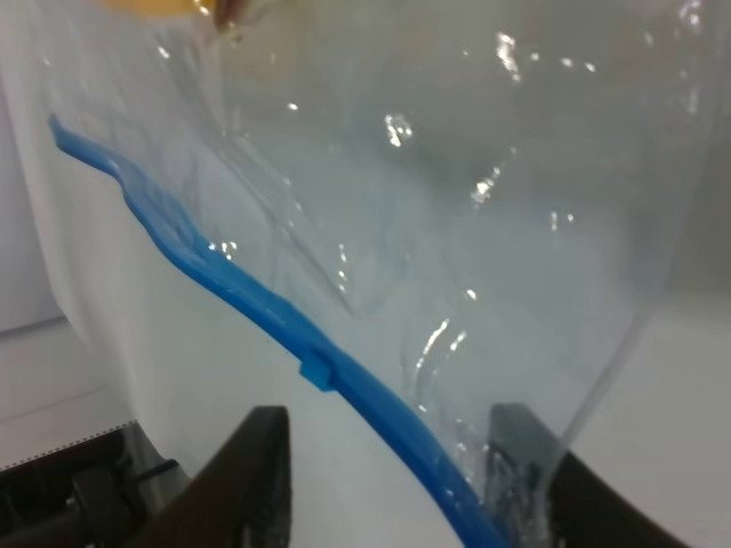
i need the depth for point 688,50
Give it in millimetres. Leave out the unit.
126

How far back from the lens is point 557,352? Give it in millimetres. Leave out the unit.
167

How far back from point 142,391 is point 50,436 along the optical axis? Give it in millimetres. Leave out the unit.
901

Is point 141,228 in front of point 628,93, as seen from the camera? Return a boolean.
false

